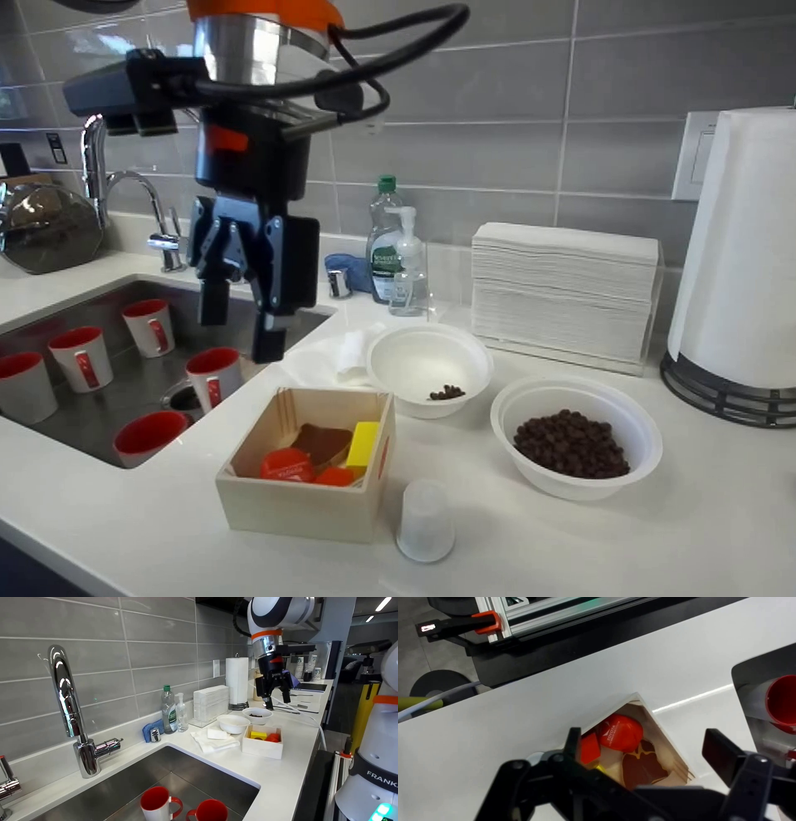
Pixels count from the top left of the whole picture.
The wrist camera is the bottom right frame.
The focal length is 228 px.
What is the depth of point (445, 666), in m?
1.260
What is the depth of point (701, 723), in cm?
33.7
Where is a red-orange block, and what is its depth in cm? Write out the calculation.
Pixel: (590, 748)
Edges: (590, 732), (590, 762)
Span in the image = 762 − 732 = 30 px
Physical span ≈ 3.9 cm
Distance from the camera = focal length × physical span / span in the image = 228 × 3.9 / 30 = 29.6 cm
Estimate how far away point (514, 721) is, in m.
0.345
